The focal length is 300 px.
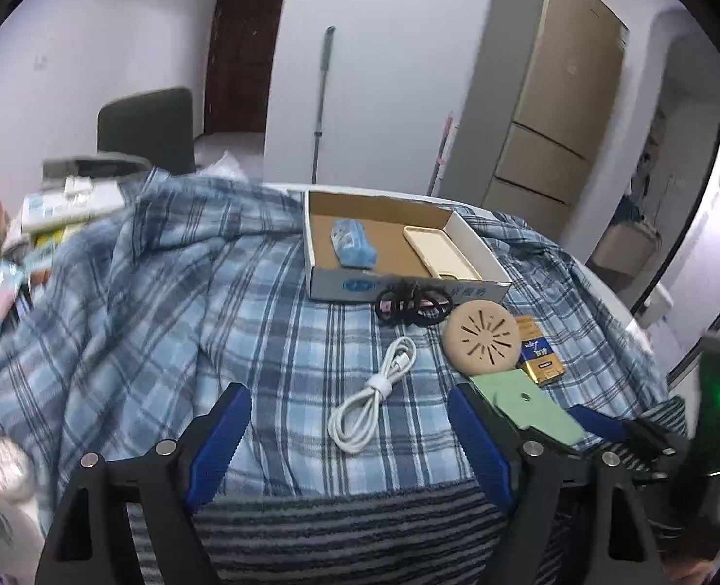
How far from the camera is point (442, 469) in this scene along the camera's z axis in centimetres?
18.8

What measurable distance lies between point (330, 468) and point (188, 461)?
0.144 m

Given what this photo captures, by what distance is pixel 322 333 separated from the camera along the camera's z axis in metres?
0.270

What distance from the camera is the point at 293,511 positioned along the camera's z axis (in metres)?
0.122

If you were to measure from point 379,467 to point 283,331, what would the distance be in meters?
0.144

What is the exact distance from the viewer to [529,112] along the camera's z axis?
852mm

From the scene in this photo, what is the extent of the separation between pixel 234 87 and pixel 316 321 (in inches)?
159.60

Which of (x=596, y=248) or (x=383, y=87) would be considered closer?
(x=383, y=87)

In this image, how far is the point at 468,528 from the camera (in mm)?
130

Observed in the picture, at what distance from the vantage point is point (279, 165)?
1368 millimetres

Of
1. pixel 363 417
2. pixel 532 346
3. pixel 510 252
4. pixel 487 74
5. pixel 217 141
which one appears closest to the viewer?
pixel 363 417

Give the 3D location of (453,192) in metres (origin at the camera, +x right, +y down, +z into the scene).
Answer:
(0.477, -0.508, 1.409)

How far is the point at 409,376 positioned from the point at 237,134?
4.120 metres

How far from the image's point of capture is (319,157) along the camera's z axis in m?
1.372

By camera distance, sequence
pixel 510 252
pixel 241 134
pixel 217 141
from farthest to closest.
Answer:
1. pixel 241 134
2. pixel 217 141
3. pixel 510 252

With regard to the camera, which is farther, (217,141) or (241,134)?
(241,134)

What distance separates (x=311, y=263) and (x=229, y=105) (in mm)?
4060

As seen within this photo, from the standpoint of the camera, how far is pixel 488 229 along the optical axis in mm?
483

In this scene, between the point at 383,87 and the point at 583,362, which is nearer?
the point at 583,362

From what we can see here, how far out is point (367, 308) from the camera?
0.305m

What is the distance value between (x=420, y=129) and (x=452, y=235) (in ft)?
3.765

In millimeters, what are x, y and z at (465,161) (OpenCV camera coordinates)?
(513, -636, 1282)

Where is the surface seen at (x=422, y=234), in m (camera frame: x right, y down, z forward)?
(0.096, -0.090, 0.448)
